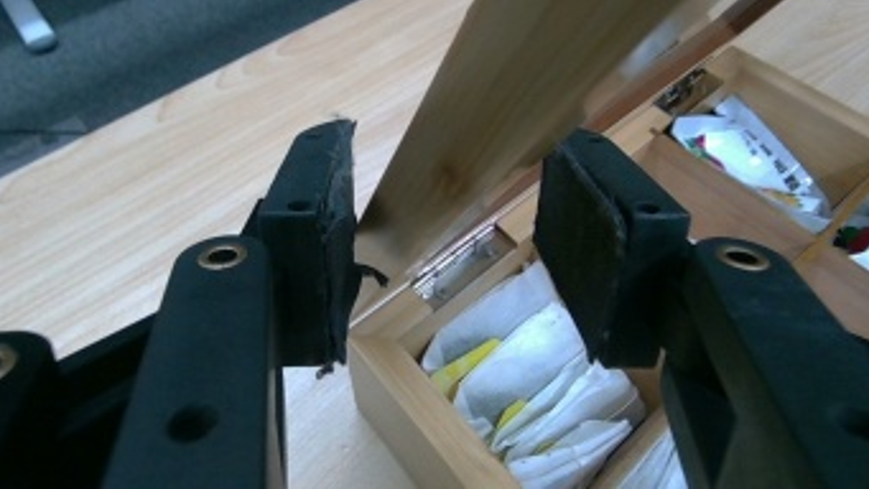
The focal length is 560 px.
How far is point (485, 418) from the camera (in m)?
0.19
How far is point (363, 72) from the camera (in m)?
0.36
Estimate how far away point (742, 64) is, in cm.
25.4
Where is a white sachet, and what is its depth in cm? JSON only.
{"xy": [490, 319], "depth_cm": 19.9}
